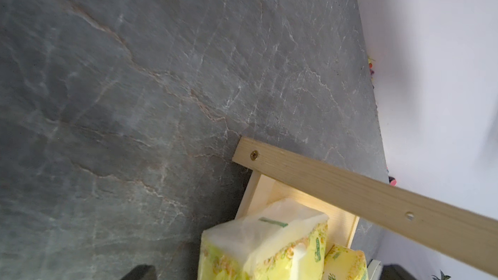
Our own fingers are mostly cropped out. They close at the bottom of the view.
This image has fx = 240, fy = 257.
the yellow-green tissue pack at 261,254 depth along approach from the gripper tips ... 0.026 m.
